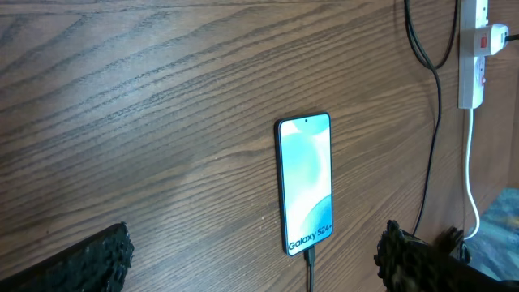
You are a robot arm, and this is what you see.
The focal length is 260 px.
left/right distance from the fingertips to the phone at [303, 132]
I need it in cm. A rough figure will do.
Right 5 centimeters
How far forward must the end effector still travel before its fingertips draw even with the phone at [303, 132]? I need it in cm. A rough figure will do.
19 centimeters
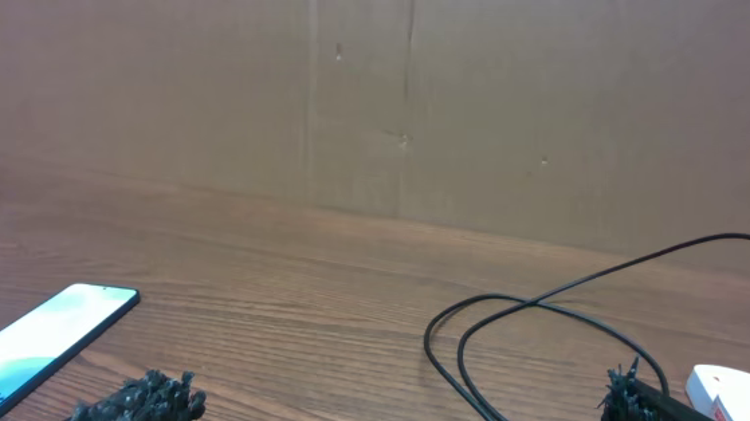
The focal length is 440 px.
left/right distance from the fingertips to the phone at [24, 353]
I need it in cm. A rough figure will do.
Left 30 centimeters
How far forward must the end effector still travel before its fingertips draw even with the phone at [24, 353]? I need it in cm. A rough figure will do.
20 centimeters
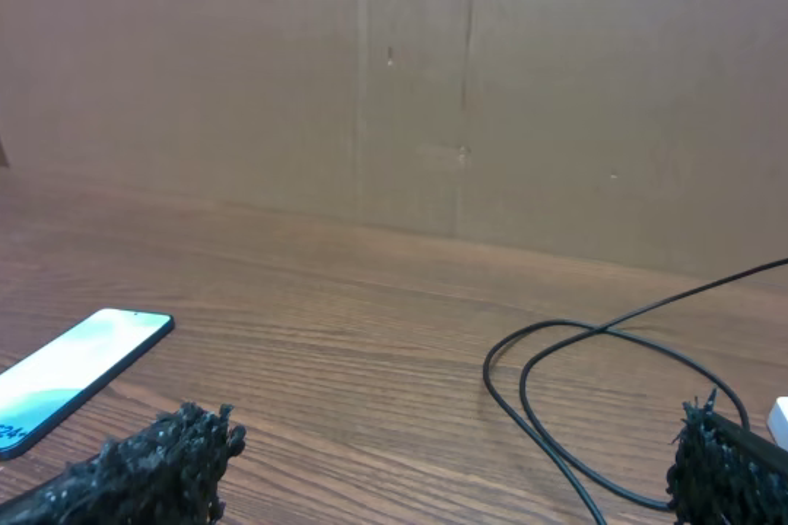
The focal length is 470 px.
left/right distance from the fingertips to the phone at [48, 384]
I need it in cm. A rough figure will do.
Left 30 centimeters
How far forward must the end effector still travel before its fingertips draw even with the phone at [48, 384]? I need it in cm. A rough figure will do.
20 centimeters
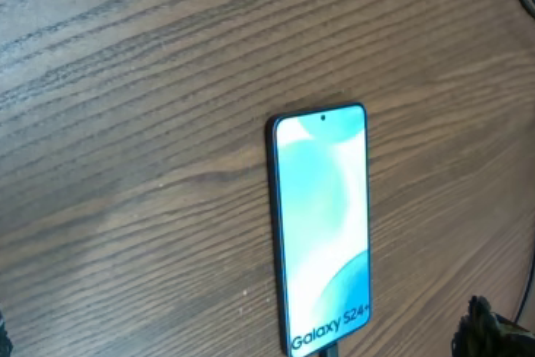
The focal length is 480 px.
left/right distance from the fingertips to the phone at [318, 139]
I need it in cm. A rough figure will do.
Right 5 centimeters
How far forward must the end effector still travel before its fingertips draw even with the phone at [318, 139]? I need it in cm. A rough figure will do.
19 centimeters
